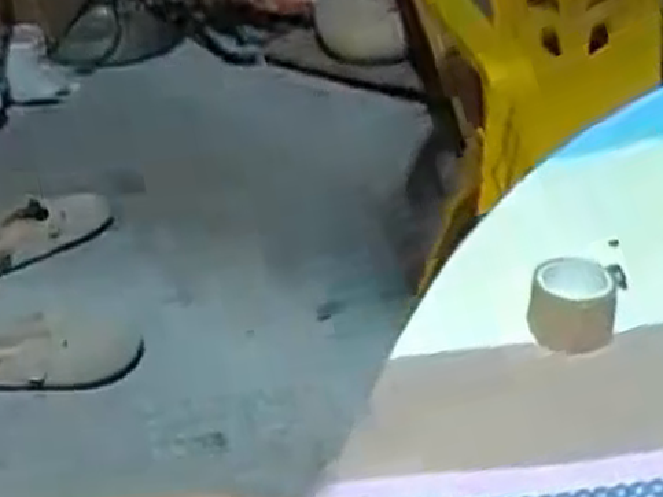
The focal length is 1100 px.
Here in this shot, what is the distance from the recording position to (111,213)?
78.56 inches

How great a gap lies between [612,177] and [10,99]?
221.4 cm

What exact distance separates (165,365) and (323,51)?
3.671 feet

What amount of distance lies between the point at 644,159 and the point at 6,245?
1.564 m

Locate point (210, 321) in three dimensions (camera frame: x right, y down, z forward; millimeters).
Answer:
(-219, 133, 1984)

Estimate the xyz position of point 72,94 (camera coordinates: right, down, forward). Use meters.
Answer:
(-0.628, -0.373, 2.608)

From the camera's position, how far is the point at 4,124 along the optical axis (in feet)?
8.398

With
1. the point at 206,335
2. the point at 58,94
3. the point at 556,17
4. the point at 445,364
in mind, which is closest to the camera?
the point at 445,364

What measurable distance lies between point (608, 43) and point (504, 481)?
1.417 m

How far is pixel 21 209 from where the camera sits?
2.031 metres

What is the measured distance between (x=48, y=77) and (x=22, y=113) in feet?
0.644

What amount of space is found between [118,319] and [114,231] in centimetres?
16.3

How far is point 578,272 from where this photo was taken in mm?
467

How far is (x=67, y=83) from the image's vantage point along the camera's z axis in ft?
8.718

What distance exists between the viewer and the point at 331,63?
110.47 inches

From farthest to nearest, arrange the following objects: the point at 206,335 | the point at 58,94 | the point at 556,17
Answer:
1. the point at 58,94
2. the point at 206,335
3. the point at 556,17

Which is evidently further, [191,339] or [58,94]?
[58,94]

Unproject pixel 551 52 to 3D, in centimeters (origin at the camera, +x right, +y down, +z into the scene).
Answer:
(34.5, -30.8, 173.6)

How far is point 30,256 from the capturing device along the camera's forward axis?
6.389ft

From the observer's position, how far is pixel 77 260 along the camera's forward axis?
1994 millimetres

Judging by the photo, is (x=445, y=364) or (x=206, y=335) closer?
(x=445, y=364)

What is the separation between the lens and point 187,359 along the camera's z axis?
6.519 feet

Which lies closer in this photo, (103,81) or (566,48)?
(566,48)
